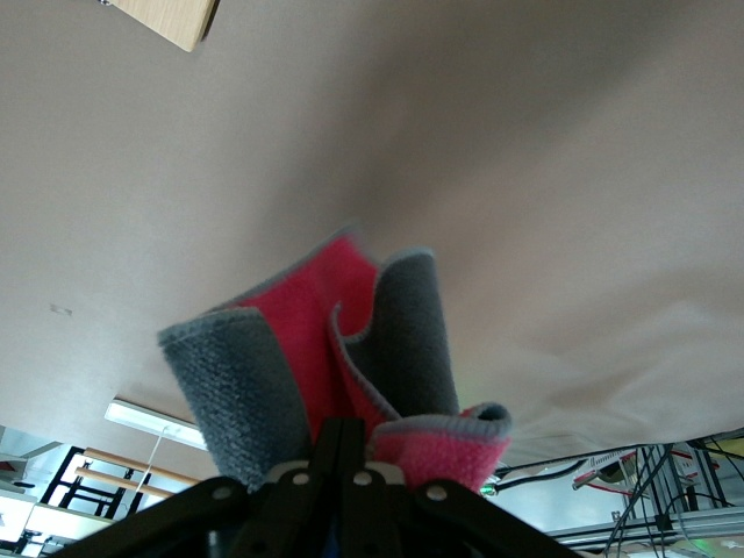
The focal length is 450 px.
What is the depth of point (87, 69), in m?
0.367
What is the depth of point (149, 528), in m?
0.096
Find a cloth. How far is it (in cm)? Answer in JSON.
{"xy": [340, 336], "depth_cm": 19.6}
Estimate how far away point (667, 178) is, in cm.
38.0
